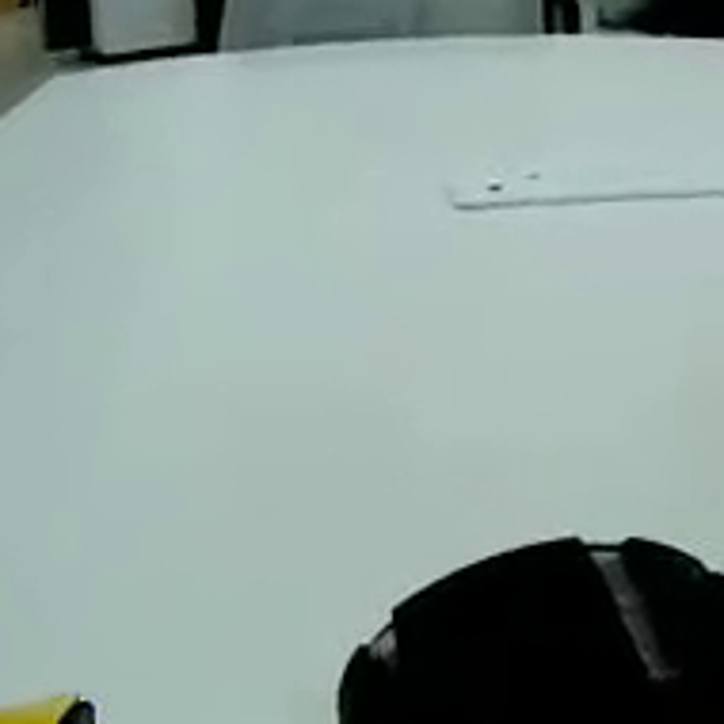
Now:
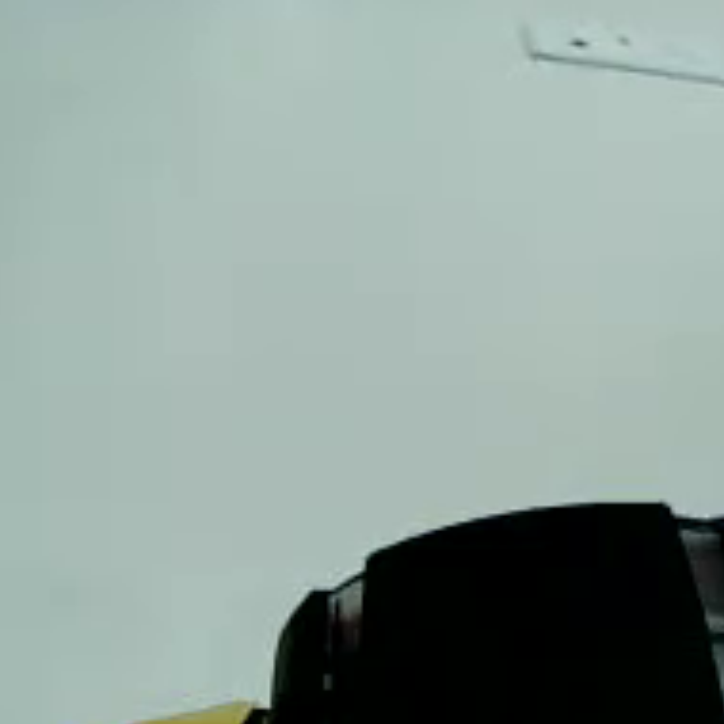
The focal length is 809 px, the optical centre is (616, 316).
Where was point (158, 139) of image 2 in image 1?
[143, 339]
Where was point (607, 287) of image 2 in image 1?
[560, 404]
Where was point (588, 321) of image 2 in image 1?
[549, 436]
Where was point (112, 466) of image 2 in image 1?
[170, 625]
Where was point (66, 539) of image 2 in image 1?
[144, 689]
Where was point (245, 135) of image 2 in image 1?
[220, 324]
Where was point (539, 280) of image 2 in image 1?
[500, 409]
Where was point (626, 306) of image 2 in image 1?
[579, 417]
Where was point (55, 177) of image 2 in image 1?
[59, 386]
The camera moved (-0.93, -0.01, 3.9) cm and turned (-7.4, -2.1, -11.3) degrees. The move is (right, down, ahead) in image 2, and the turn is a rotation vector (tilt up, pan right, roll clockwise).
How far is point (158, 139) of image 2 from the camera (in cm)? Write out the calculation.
Match in image 1: (143, 339)
Lens distortion: too large to triangulate
Estimated depth ≈ 28.2 cm
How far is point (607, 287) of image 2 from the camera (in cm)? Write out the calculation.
Match in image 1: (560, 404)
Lens distortion: small
Without the rotation = (560, 404) rotated by (7.4, 2.1, 11.3) degrees = (584, 290)
Shift in x = 584 - 607 = -23 px
Pixels from centre = 584 - 616 = -32 px
Depth = (focal length × move right - pixels from centre × move ahead) / shift = (809 × (-0.93) - (-32) × 3.9) / (-23) = (-752.37 - (-124.8)) / (-23) = -627.57 / (-23) = 27.3 cm
